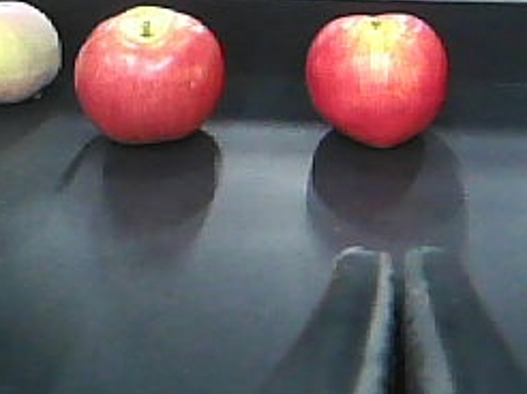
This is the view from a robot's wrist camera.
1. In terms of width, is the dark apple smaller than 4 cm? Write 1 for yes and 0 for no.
0
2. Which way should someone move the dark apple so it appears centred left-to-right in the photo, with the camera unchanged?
Right
